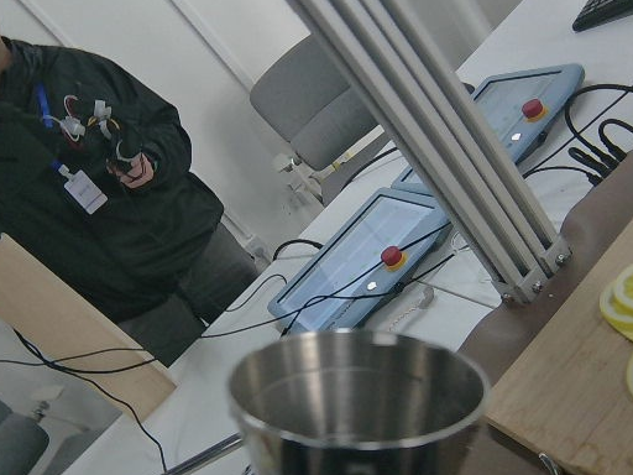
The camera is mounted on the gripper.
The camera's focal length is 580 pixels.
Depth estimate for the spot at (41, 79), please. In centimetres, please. Approx. 134.1 cm.
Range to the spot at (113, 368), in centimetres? Approx. 97.3 cm.
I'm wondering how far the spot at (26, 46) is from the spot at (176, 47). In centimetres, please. Approx. 95.7 cm.
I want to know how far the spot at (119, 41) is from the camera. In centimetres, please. Approx. 215.3 cm.
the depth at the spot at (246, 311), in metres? Approx. 1.077 m.
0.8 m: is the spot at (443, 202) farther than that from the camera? No.
